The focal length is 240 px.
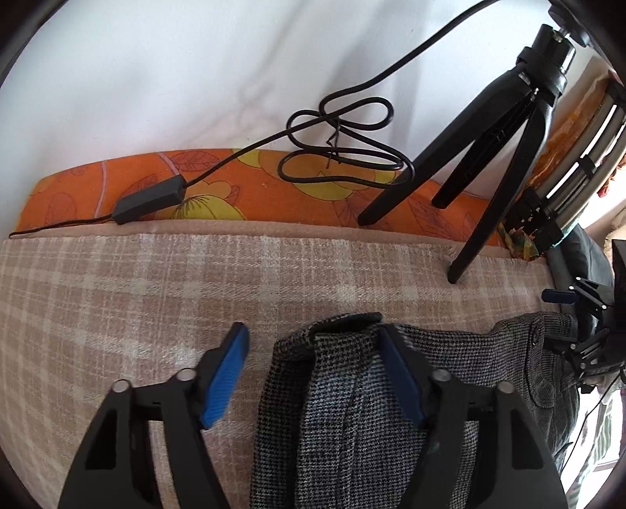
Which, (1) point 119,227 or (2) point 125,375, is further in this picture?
(1) point 119,227

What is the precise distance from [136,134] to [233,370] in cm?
22.5

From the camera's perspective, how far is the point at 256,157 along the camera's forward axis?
19.1cm

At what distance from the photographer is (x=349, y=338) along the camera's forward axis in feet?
0.350

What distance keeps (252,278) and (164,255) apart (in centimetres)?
6.2

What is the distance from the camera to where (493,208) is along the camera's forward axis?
0.122 metres

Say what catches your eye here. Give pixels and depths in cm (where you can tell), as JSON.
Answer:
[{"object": "black ring-light tripod", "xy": [504, 133]}, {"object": "grey houndstooth pants", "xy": [332, 396], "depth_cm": 9.9}, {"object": "plaid-covered bed", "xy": [117, 298], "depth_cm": 11.7}, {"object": "orange sheet", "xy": [250, 188], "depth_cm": 17.4}]

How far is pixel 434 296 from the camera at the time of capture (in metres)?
0.162

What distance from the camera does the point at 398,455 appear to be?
0.091m

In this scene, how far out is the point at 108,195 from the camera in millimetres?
151

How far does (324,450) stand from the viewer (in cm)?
9.1

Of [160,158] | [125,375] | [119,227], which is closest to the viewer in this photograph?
[125,375]

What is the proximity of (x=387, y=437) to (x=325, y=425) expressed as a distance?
0.036 meters

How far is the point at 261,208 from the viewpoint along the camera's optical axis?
0.168m

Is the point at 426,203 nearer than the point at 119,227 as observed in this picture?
No

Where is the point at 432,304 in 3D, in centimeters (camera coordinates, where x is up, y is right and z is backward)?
(-3.0, 8.9, -15.9)

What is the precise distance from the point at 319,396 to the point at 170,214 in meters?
0.153

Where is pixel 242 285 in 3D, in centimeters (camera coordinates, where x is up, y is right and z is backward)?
(-1.3, -4.1, -13.9)
